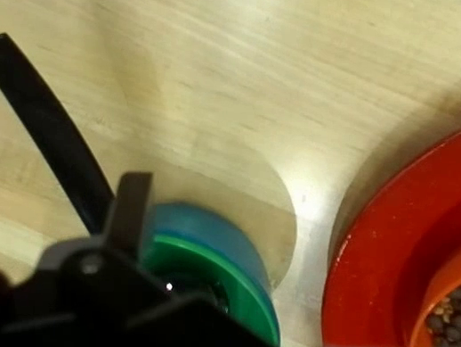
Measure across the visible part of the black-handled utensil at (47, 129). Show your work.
Actual span ≈ 1.8 cm
Endpoints: (32, 139), (69, 116)
Apparent span = √((69 − 32)² + (139 − 116)²) = 44 px
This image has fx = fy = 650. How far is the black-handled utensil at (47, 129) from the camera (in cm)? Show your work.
Depth = focal length × actual span / apparent span = 650 × 1.8 / 44 = 26.6 cm
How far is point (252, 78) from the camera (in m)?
0.322
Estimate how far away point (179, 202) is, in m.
0.360
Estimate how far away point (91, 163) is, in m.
0.279
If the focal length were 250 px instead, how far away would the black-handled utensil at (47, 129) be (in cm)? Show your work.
Depth = focal length × actual span / apparent span = 250 × 1.8 / 44 = 10.2 cm
